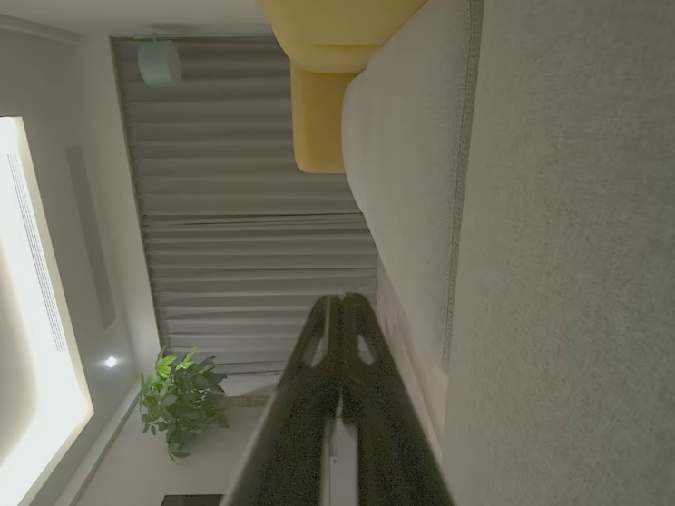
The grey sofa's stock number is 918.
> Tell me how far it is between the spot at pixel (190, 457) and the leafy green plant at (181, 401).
1.4 ft
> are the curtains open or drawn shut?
The curtains are drawn shut.
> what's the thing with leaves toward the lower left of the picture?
A green leafy plant
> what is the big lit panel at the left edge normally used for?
It's a ceiling light, used to light up the room.
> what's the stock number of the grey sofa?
918
